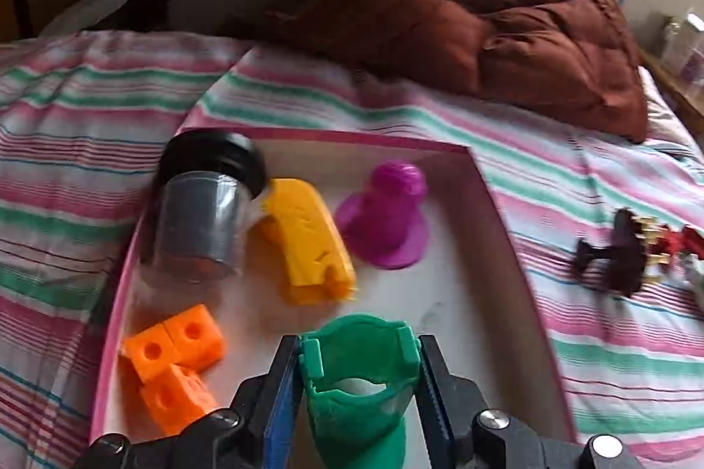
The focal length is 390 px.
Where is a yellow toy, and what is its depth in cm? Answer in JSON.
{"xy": [318, 267], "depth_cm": 17.3}
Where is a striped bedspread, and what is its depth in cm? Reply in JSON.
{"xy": [28, 181], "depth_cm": 20.7}
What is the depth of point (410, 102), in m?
0.315
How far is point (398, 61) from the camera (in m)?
0.334
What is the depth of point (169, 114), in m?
0.265
